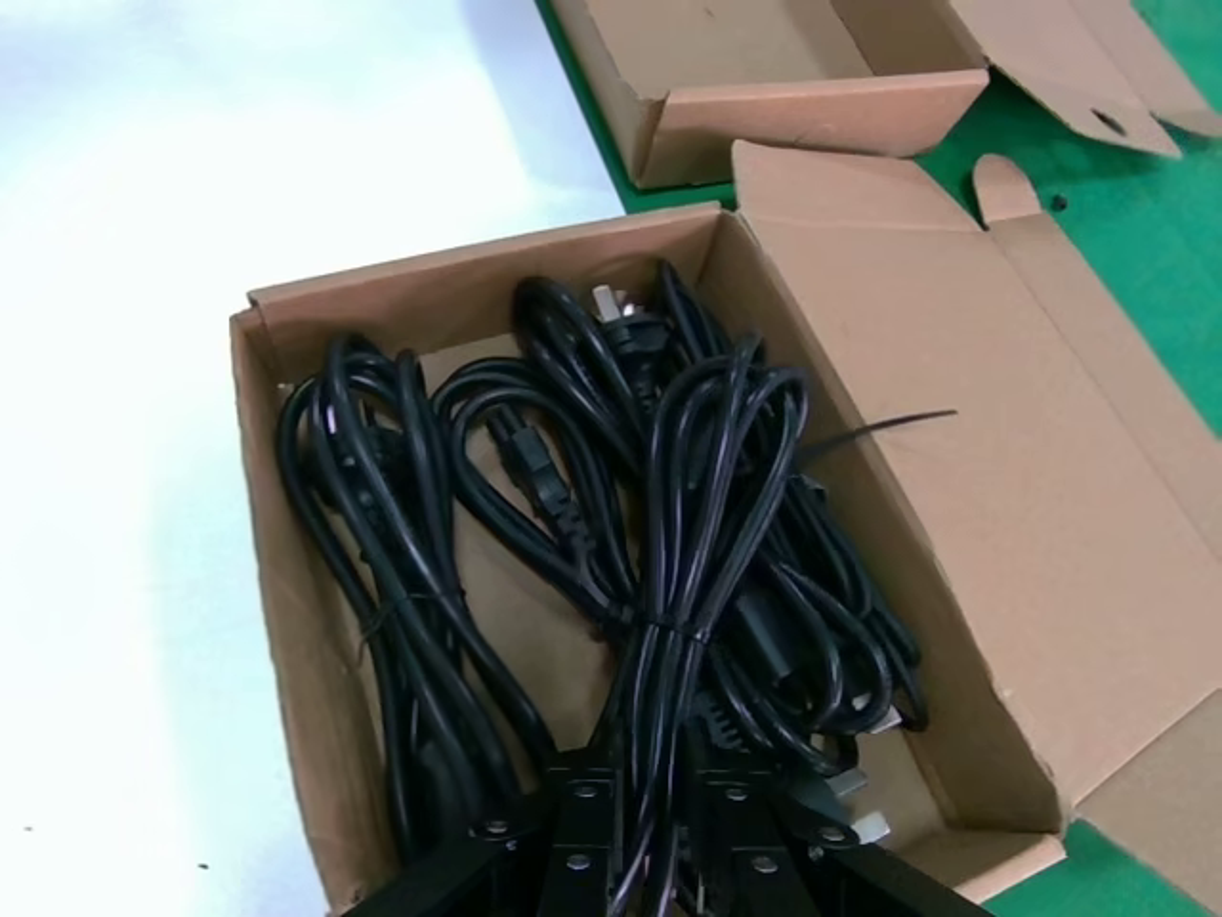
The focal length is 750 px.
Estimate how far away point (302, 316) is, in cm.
25.2
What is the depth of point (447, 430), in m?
0.27
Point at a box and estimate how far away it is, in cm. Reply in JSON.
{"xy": [1033, 526], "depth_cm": 29.0}
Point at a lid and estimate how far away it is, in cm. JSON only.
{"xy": [1083, 577], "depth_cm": 28.9}
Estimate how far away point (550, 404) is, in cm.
27.3
